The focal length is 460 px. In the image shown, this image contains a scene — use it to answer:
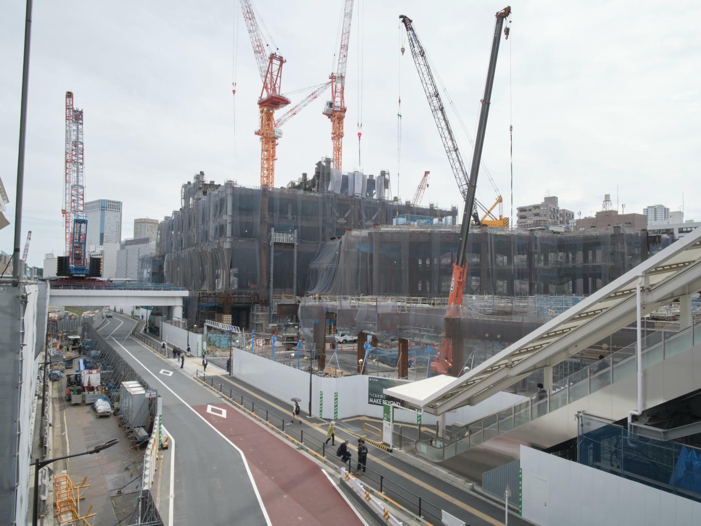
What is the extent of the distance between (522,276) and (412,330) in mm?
19735

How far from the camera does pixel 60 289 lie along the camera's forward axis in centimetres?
4419

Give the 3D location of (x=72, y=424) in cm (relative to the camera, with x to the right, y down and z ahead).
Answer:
(-1293, 754, 2206)

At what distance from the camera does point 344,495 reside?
43.9ft

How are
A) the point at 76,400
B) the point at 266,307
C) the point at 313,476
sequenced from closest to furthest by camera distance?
the point at 313,476 → the point at 76,400 → the point at 266,307

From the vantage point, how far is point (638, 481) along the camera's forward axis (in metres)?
9.51

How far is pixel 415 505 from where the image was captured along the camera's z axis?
12295 millimetres

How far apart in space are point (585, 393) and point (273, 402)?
16.4 metres

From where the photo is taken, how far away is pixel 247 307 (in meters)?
57.1

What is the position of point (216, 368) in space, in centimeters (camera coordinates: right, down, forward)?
(-967, 764, 3385)

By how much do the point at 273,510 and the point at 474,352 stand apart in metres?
12.7

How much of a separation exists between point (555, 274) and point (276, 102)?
47323 millimetres

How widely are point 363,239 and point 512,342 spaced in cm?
2151

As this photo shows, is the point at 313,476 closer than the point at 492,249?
Yes

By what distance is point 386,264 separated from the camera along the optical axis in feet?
129

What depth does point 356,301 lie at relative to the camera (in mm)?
33128

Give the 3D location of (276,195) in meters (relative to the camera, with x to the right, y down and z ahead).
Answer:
(-9.05, -8.32, 57.19)

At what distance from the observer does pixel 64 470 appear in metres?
16.9

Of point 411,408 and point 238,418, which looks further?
point 238,418

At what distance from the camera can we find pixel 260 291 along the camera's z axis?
5593 cm

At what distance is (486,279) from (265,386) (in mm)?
20973

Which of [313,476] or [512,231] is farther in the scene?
[512,231]

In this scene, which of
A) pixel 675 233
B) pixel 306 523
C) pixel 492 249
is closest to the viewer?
pixel 306 523
